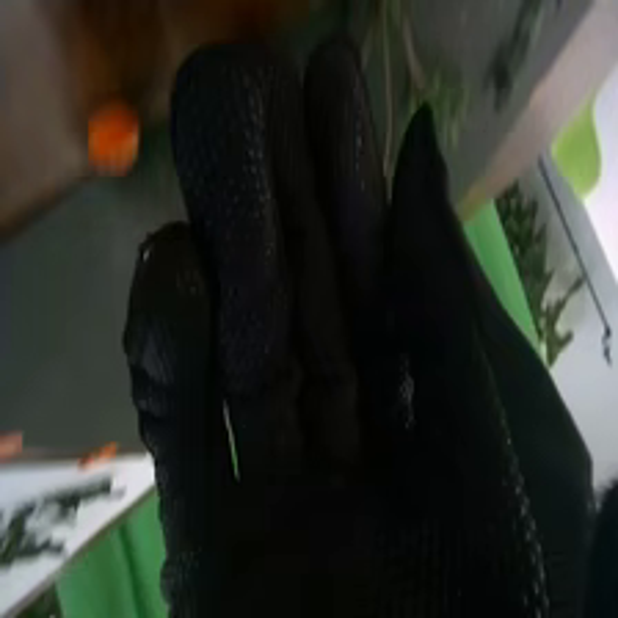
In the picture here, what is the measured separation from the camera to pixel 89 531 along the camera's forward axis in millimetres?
365

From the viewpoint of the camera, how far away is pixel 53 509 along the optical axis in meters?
0.26

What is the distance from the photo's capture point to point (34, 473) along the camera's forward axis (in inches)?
8.15

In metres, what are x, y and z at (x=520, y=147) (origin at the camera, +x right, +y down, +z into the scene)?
(0.257, -0.111, 0.382)

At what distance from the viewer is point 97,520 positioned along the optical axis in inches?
13.88

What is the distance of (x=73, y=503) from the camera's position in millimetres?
277

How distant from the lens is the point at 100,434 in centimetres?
22.5

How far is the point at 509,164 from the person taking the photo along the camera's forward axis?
399 millimetres

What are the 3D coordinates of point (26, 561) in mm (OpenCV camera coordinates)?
(-271, 136, 294)

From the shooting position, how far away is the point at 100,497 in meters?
0.31

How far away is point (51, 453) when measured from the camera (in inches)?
8.01
